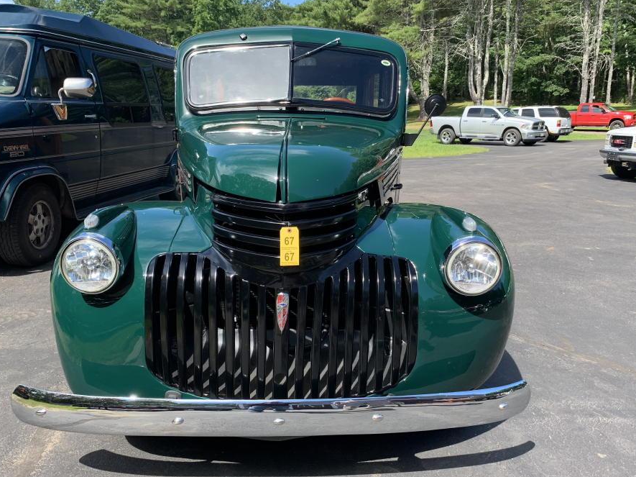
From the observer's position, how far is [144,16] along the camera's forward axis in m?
57.4

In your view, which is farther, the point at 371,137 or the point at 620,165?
the point at 620,165

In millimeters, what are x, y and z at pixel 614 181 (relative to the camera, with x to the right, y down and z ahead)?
(6928, -1324, 13920)

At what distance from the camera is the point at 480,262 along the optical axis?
2.77 metres

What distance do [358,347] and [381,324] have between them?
15cm

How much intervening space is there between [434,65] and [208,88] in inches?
2105

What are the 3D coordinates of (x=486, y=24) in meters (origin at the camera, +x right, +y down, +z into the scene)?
(13.36, -16.96, 47.07)

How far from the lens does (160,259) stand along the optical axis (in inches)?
107

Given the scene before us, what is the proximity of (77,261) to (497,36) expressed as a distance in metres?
54.9

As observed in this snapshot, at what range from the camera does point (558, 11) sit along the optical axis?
45.6 m

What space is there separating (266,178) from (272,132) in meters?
0.75

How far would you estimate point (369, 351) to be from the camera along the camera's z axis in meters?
2.62

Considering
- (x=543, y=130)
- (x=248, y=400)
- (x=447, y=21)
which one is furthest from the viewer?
(x=447, y=21)

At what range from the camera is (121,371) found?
2622 millimetres

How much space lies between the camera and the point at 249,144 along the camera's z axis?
3.16m

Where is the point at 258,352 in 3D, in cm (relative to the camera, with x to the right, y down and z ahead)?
(-26, 50, 259)

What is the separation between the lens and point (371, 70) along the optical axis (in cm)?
457

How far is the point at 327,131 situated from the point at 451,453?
193cm

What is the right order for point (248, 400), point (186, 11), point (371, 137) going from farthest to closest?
point (186, 11), point (371, 137), point (248, 400)

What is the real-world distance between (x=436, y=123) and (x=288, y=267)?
25413 mm

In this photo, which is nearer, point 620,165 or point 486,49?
point 620,165

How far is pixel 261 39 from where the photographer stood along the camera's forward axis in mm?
4435

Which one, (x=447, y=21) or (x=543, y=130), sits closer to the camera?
(x=543, y=130)
